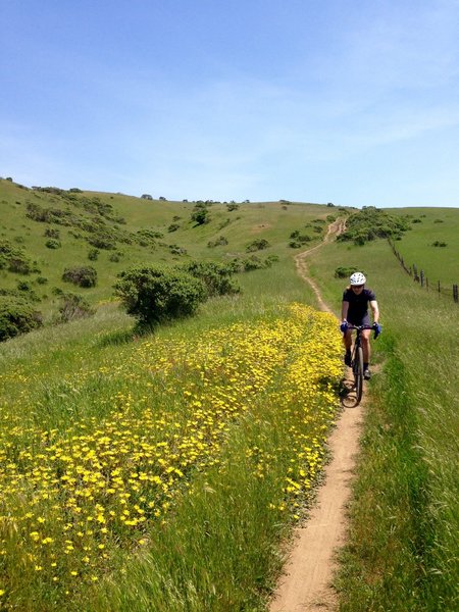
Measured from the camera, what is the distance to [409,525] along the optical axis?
4.57m

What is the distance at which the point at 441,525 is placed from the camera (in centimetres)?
416

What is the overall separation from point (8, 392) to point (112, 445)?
551 cm

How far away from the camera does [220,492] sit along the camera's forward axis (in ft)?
16.5

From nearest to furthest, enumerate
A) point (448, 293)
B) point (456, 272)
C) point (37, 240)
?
point (448, 293)
point (456, 272)
point (37, 240)

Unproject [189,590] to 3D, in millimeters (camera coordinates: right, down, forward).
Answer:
(-332, 2342, 3637)

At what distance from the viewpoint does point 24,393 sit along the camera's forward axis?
9508 mm

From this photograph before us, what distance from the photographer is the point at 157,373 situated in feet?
30.6

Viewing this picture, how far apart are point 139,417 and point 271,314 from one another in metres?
10.3

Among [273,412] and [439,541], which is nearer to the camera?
[439,541]

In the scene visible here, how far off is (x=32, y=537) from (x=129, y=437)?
240 centimetres

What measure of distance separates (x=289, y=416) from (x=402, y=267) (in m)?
38.5

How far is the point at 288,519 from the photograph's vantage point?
502 centimetres

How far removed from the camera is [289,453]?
20.7ft

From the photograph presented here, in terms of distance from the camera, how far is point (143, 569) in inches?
153

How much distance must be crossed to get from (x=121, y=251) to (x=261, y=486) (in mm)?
59010

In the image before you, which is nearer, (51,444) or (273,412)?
(51,444)

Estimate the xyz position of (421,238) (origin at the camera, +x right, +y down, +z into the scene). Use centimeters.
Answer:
(2723, -961, 6247)

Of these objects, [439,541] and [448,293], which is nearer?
[439,541]

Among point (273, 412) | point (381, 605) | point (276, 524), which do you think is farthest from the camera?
point (273, 412)

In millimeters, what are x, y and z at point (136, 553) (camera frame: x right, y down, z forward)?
(-881, 2335, 4164)

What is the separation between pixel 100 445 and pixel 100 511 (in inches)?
63.2

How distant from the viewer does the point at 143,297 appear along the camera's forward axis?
18.7m
